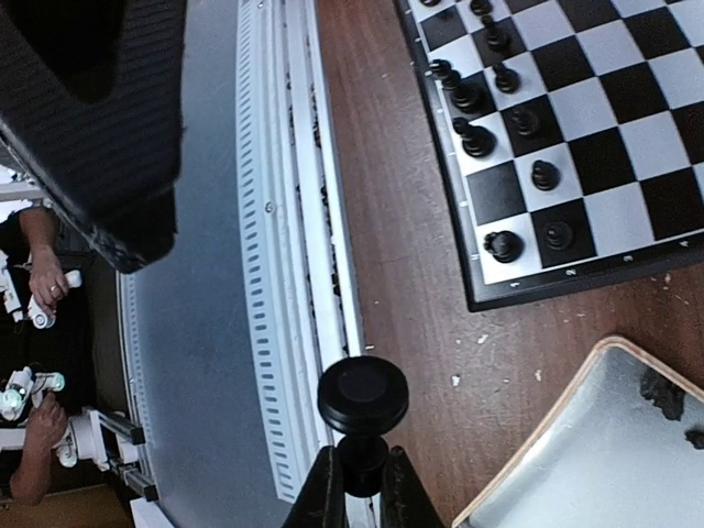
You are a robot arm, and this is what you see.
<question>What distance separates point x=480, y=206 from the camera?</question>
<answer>From the lens, point x=480, y=206 is about 8.0 in away.</answer>
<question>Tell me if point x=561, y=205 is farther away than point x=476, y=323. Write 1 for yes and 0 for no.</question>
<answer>0</answer>
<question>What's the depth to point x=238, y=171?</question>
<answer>The picture puts point x=238, y=171 at a depth of 14.7 in.</answer>
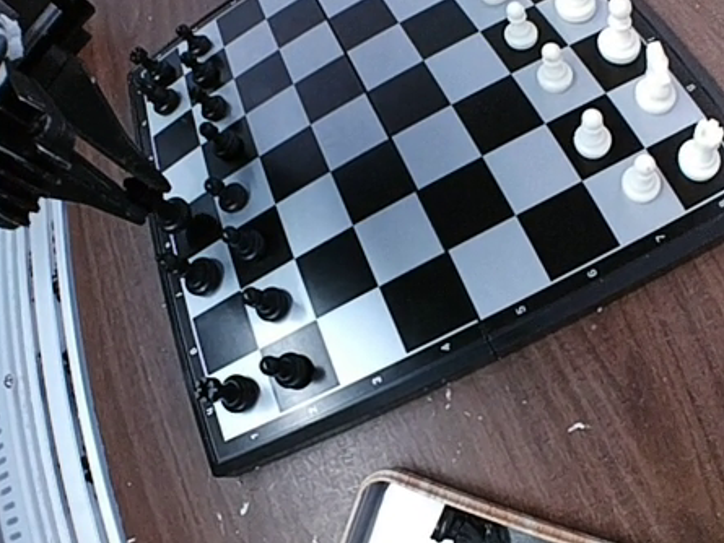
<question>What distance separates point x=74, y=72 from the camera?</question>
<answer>From the lens, point x=74, y=72 is about 7.2 in away.</answer>
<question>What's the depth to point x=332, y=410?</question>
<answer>The picture puts point x=332, y=410 at a depth of 8.9 in.</answer>
